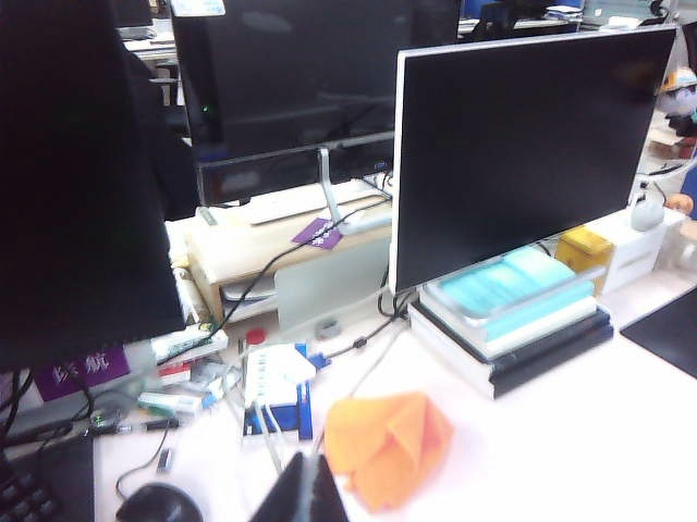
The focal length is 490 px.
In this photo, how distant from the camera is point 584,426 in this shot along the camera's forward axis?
28.38 inches

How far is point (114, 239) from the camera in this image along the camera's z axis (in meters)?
0.451

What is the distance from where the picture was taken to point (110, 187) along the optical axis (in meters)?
0.427

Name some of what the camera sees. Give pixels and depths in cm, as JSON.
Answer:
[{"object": "rag", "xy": [387, 446], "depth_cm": 62.9}]

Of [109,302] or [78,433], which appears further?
[78,433]

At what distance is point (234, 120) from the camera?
818 mm

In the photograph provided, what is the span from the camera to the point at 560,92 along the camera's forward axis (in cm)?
68.5

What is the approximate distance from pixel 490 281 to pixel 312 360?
341mm

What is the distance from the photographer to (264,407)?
2.373 ft

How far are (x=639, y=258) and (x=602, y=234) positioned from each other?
12.7 cm

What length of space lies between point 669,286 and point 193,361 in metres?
0.948

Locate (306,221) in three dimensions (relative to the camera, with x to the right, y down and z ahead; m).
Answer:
(-0.104, -0.084, 1.003)

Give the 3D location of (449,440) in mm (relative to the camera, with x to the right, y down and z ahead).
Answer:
(122, 240, 665)

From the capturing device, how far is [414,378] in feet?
2.637

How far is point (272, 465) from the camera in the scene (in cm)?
66.7

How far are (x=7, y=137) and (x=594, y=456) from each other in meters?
0.751

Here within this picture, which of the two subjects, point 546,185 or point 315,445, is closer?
point 315,445

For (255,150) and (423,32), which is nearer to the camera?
(255,150)
